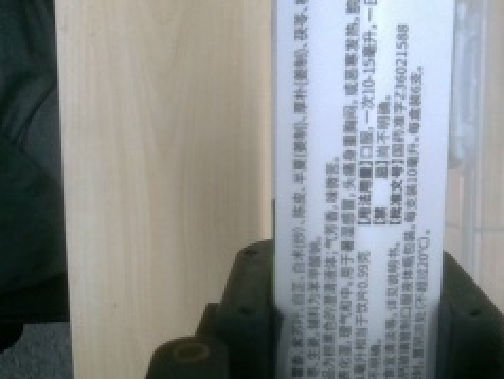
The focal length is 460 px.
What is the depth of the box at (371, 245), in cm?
8.1
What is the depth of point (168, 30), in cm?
26.8
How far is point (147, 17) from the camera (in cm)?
26.6
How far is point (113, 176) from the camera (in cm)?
27.7
